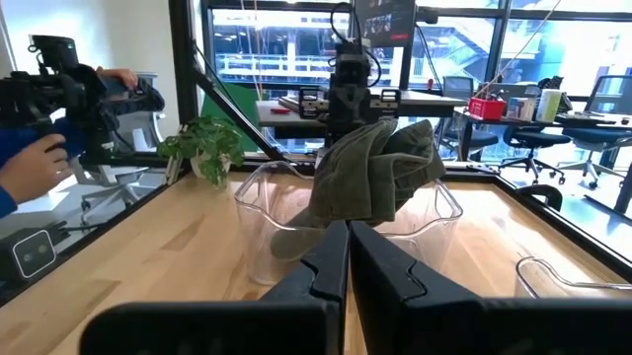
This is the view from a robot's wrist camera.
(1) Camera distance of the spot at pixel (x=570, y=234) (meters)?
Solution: 0.517 m
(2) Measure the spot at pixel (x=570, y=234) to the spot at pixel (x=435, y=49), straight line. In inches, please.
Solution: 142.3 in
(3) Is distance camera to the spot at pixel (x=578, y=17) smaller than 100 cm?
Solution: no
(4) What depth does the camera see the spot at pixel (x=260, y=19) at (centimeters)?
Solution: 344.9 cm
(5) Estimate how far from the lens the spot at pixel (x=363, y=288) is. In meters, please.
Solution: 0.086 m
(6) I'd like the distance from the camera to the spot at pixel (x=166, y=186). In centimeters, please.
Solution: 66.7 cm
